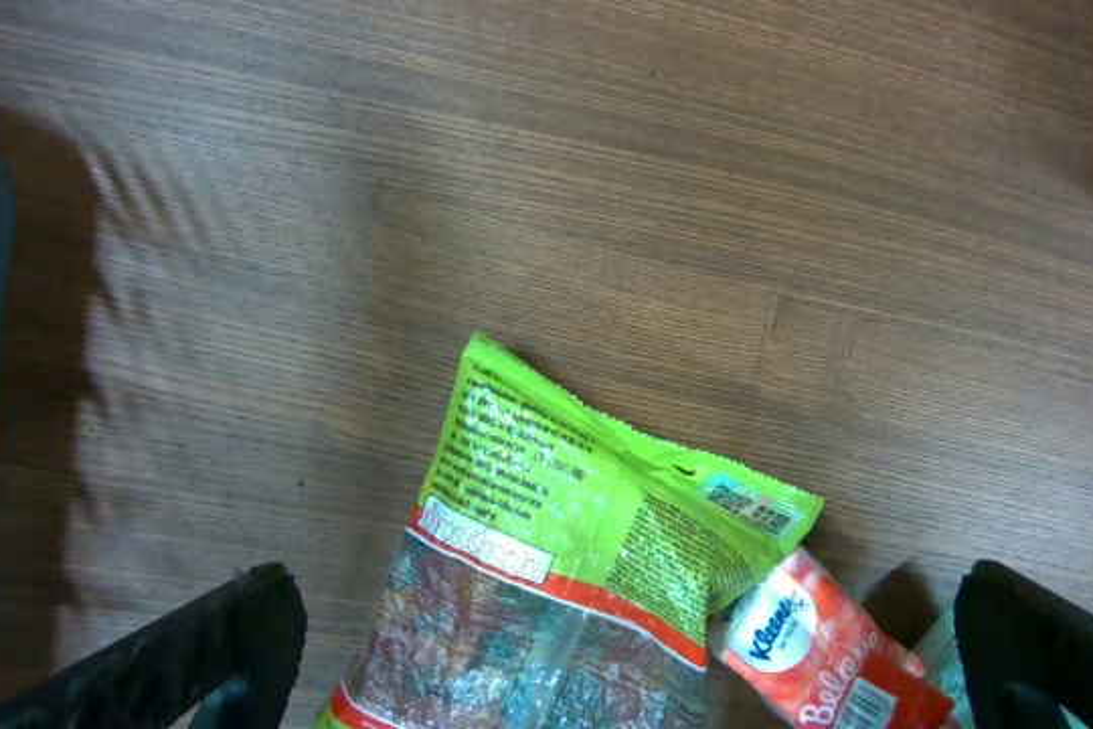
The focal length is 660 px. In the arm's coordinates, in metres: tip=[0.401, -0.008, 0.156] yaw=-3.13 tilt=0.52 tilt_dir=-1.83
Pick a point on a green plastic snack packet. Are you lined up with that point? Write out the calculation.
Green plastic snack packet: pixel (594, 533)
Going straight down, the gripper lands at: (573, 480)
Error right in the picture ≈ 0.007 m
Error up in the picture ≈ -0.017 m
Picture right, in the arm's axes = (cos(yaw), sin(yaw)) = (cos(-3.13), sin(-3.13)) = (-1.000, -0.012)
Picture up, in the arm's axes = (-sin(yaw), cos(yaw)) = (0.012, -1.000)
Move = error right × picture right + error up × picture up = 0.007 × (-1.000, -0.012) + (-0.017) × (0.012, -1.000) = (-0.007, 0.017) m
Target = tip + move = (0.401, -0.008) + (-0.007, 0.017) = (0.394, 0.009) m
Distance to move = √((-0.007)² + 0.017²) = 0.018 m
Lined up (within 0.02 m)? 0.018 < 0.02, so yes
